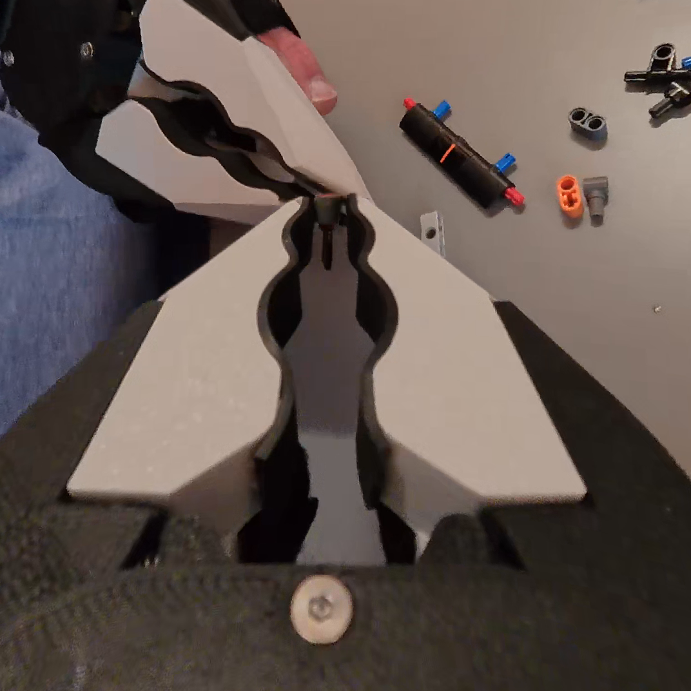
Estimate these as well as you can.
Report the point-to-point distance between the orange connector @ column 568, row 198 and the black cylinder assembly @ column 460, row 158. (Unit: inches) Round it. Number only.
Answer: 2
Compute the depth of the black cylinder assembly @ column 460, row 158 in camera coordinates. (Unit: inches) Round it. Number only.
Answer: 9
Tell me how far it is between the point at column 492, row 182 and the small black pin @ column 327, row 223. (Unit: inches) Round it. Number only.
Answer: 4
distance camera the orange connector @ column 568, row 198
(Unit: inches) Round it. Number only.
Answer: 8
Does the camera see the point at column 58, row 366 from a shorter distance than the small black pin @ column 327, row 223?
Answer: Nope
